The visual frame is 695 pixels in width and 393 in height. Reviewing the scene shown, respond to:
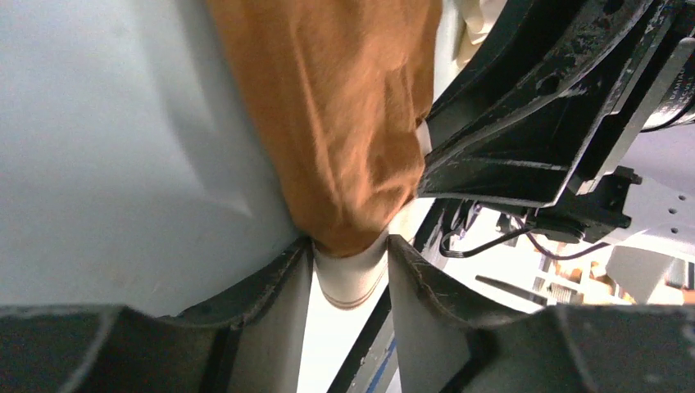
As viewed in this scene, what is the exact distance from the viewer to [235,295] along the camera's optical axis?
8.4 cm

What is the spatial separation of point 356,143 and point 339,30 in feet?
0.111

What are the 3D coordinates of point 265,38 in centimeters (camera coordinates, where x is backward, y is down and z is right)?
(-8.5, -3.8, -2.1)

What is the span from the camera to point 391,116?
123mm

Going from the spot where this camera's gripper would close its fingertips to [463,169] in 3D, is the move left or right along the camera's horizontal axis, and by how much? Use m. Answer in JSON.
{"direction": "right", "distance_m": 0.058}

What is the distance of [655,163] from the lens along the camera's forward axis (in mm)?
611

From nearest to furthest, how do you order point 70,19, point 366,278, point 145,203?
point 70,19 < point 145,203 < point 366,278

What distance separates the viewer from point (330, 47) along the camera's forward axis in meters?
0.093

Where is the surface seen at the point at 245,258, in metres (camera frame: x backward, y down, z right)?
(-0.123, 0.021, -0.036)

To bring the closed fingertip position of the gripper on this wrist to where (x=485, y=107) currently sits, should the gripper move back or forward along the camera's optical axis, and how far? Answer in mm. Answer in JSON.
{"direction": "forward", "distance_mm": 33}

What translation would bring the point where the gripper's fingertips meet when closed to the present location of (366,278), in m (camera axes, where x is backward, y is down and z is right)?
(-0.009, 0.018, 0.009)

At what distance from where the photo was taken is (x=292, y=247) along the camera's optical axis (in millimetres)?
130

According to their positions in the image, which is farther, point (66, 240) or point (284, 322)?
point (284, 322)

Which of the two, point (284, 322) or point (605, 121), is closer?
point (284, 322)

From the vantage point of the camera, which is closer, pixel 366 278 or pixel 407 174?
pixel 407 174

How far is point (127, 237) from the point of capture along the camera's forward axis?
0.084 m

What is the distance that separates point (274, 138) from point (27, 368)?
3.14 inches

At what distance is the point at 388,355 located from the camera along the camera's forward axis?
1.090 ft

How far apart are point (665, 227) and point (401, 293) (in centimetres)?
33.8

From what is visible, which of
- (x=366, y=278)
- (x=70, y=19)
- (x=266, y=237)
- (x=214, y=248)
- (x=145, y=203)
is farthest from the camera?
(x=366, y=278)

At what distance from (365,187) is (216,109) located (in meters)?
0.054

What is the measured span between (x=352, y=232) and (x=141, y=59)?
0.273ft

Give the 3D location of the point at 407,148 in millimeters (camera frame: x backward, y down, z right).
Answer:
(-131, -18, 21)

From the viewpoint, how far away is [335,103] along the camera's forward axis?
0.101 meters

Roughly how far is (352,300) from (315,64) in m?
0.115

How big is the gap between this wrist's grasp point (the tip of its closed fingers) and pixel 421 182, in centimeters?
5.0

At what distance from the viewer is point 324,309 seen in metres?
0.193
